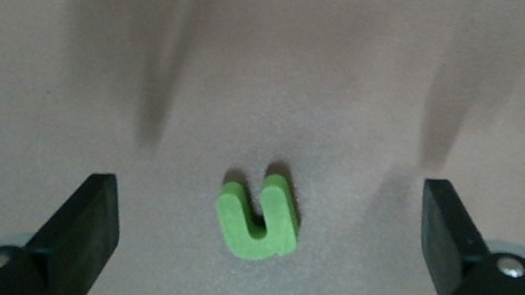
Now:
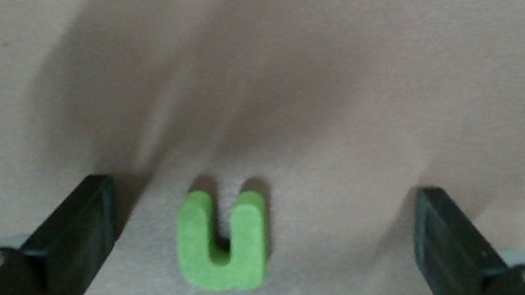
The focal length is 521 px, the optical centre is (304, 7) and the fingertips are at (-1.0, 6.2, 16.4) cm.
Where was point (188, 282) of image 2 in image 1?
[237, 256]
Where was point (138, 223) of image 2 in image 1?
[187, 215]
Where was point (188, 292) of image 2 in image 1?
[239, 265]
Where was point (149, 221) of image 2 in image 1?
[196, 213]
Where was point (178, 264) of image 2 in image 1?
[226, 243]
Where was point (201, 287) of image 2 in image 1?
[249, 259]
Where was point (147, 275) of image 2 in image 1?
[204, 256]
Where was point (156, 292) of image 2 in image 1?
[214, 269]
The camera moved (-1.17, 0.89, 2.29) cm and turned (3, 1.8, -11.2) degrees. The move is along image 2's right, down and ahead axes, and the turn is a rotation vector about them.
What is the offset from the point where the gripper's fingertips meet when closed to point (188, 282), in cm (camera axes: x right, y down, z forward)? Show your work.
Same point in image 1: (237, 256)
Lens distortion: small
Corrected for the turn = (237, 256) rotated by (-3, -1.8, 11.2) degrees = (167, 272)
Shift in x = 167 - 188 = -21 px
Pixels from centre = 167 - 304 = -137 px
Depth = (focal length * move right - pixels from centre * move ahead) / shift = (521 * (-1.17) - (-137) * 2.29) / (-21) = (-609.57 - (-313.73)) / (-21) = -295.84 / (-21) = 14.1 cm
Right of the camera = (x - centre x) * depth / focal length = (188 - 304) * 14.1 / 521 = -3.1 cm
Down from the camera = (y - centre y) * depth / focal length = (282 - 7) * 14.1 / 521 = 7.4 cm
From the fingertips = (right, down, depth) - fingertips = (-3.1, 7.4, 14.1) - (-1.0, 6.2, 16.4) = (-2.1, 1.2, -2.3) cm
Between the fingers? maybe
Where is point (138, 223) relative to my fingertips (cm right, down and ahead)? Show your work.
Same point in image 1: (187, 215)
Lens distortion: small
Corrected for the turn = (187, 215) rotated by (-3, -1.8, 11.2) degrees = (125, 220)
Shift in x = 125 - 138 = -13 px
Pixels from centre = 125 - 304 = -179 px
Depth = (focal length * move right - pixels from centre * move ahead) / shift = (521 * (-1.17) - (-179) * 2.29) / (-13) = (-609.57 - (-409.91)) / (-13) = -199.66 / (-13) = 15.4 cm
Right of the camera = (x - centre x) * depth / focal length = (138 - 304) * 15.4 / 521 = -4.9 cm
Down from the camera = (y - centre y) * depth / focal length = (223 - 7) * 15.4 / 521 = 6.4 cm
From the fingertips = (right, down, depth) - fingertips = (-4.9, 6.4, 15.4) - (-1.0, 6.2, 16.4) = (-3.9, 0.2, -1.0) cm
Between the fingers? maybe
